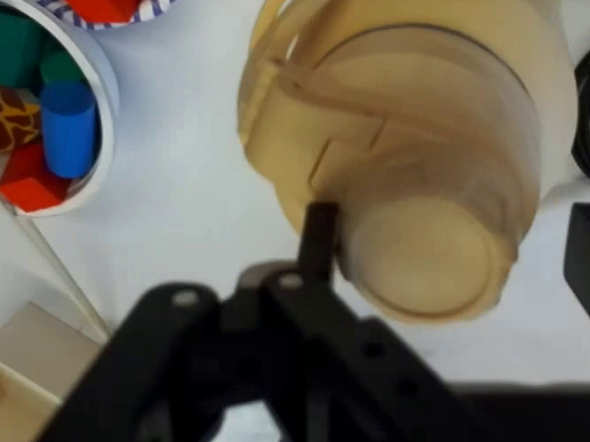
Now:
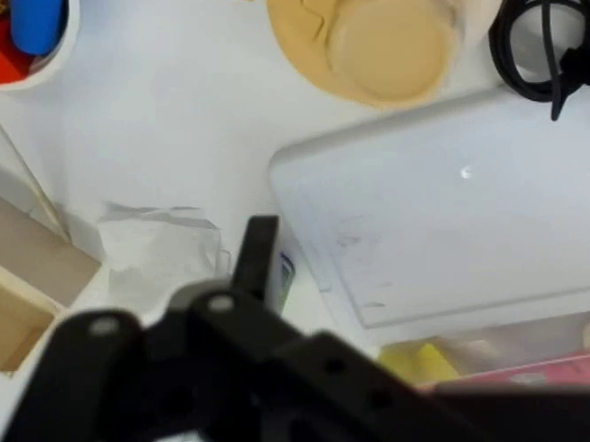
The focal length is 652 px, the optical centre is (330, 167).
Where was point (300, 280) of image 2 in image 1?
hidden
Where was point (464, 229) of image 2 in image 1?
[551, 339]
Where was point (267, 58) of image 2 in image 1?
hidden
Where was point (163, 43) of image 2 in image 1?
[204, 151]
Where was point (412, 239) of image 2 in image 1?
[491, 350]
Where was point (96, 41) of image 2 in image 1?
[136, 153]
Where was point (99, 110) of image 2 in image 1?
[143, 223]
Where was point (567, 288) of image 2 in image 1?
out of view
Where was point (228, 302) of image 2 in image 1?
on the gripper
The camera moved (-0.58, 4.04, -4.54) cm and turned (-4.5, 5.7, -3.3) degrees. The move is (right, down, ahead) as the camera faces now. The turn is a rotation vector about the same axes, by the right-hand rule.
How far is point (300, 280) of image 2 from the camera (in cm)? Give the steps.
Match in image 1: hidden, so can't triangulate
Depth by eye ≈ 57.8 cm
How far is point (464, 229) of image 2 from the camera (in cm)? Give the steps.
Match in image 1: (551, 339)
Lens distortion: small
Corrected for the turn = (551, 339) rotated by (4.5, -5.7, 3.3) degrees = (469, 291)
Disparity in y = 291 − 229 = 62 px
Pixels from centre = 291 − 167 = 124 px
Depth = (focal length × move down − pixels from centre × move ahead) ÷ disparity = (652 × 4.04 − 124 × (-4.54)) ÷ 62 = (2634.08 − (-562.96)) ÷ 62 = 3197.04 ÷ 62 = 51.6 cm
